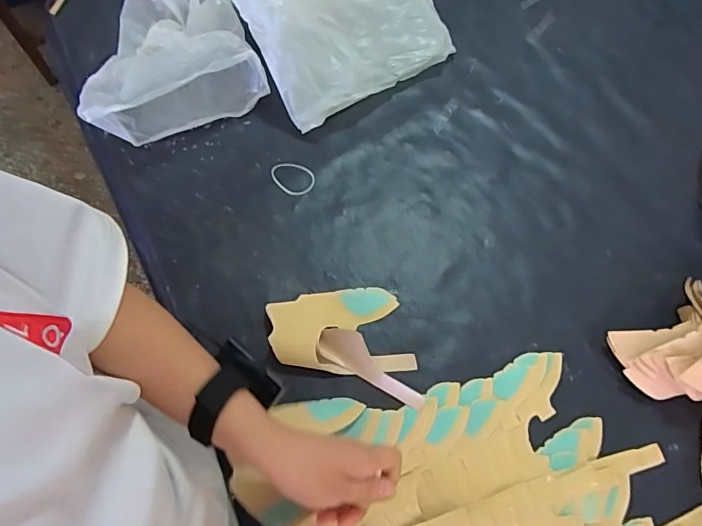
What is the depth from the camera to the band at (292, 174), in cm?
64.1
